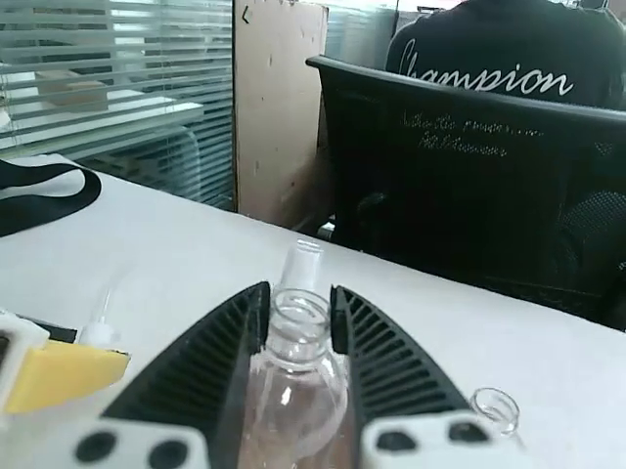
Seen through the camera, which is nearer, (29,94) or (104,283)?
(104,283)

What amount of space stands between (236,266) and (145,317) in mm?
116

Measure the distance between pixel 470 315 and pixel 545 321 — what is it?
0.070 metres

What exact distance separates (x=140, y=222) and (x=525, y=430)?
0.472 meters

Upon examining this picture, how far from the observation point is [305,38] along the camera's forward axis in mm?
1128

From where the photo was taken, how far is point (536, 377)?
0.364 m

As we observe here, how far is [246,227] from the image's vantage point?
1.889ft

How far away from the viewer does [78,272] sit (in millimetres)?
464

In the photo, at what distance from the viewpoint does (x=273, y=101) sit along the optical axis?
1.097 m

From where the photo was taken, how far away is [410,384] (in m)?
0.090

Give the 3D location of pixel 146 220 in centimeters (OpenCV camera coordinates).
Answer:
(-21.0, -1.5, 57.5)

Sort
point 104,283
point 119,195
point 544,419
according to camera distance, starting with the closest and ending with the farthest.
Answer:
point 544,419, point 104,283, point 119,195

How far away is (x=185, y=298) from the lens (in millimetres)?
436

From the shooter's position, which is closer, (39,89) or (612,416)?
(612,416)

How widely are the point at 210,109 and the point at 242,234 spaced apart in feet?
2.225

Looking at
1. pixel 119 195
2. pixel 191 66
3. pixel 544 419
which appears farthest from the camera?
pixel 191 66

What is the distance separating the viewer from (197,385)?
0.297 feet

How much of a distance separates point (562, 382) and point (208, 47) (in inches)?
39.71

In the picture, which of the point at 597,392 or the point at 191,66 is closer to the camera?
the point at 597,392

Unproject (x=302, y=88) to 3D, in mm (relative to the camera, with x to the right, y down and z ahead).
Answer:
(-16, -383, 1183)

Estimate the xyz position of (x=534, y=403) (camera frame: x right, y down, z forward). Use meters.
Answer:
(0.172, 0.131, 0.341)

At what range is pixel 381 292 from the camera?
46.3cm

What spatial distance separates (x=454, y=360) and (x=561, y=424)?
8.7cm
